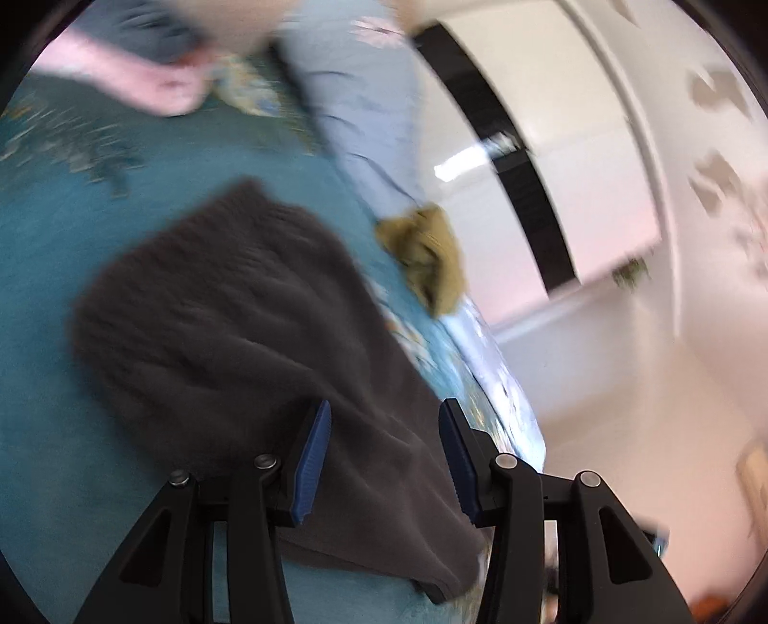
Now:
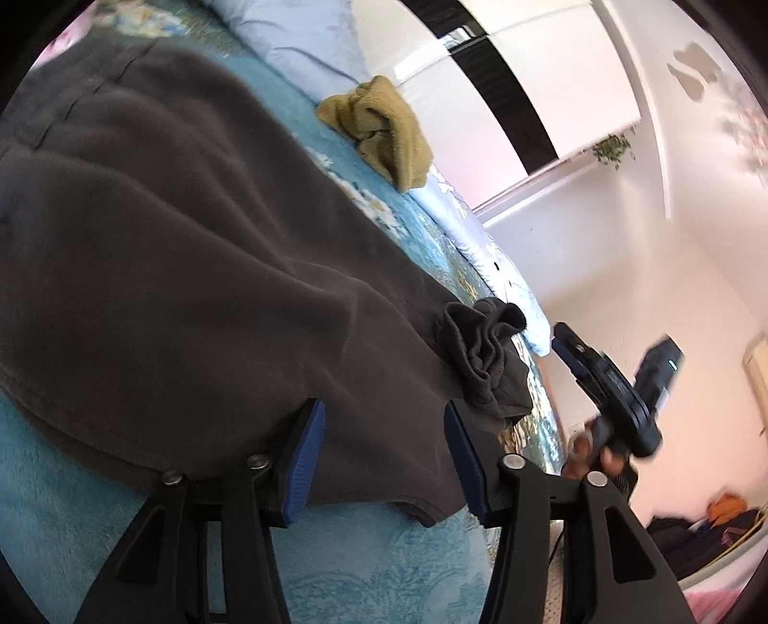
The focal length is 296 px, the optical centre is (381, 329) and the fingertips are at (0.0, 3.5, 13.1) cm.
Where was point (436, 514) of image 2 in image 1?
[445, 590]
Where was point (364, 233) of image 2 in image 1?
[415, 386]
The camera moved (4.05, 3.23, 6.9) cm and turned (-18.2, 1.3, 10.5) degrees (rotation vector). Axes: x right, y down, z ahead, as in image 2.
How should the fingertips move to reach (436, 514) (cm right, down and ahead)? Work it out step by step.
Same point in image 1: (445, 590)
Lens distortion: too large to triangulate
Depth by eye ≈ 15.4 cm
Right of the camera ≈ 3.4 cm
Down from the camera ≈ 11.4 cm
From the fingertips = (right, down, depth) − fingertips = (3.4, 11.4, 15.4) − (0.0, 3.5, 13.1) = (3.4, 7.9, 2.3) cm
Would the fingertips close on that exact spot? no
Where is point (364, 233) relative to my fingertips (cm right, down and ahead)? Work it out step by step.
Same point in image 1: (415, 386)
Lens distortion: too large to triangulate
Depth by eye ≈ 22.5 cm
Right of the camera ≈ -1.4 cm
Down from the camera ≈ -7.6 cm
From the fingertips = (right, down, depth) − fingertips = (-1.4, -7.6, 22.5) − (0.0, 3.5, 13.1) = (-1.4, -11.1, 9.4) cm
Would the fingertips close on that exact spot? no
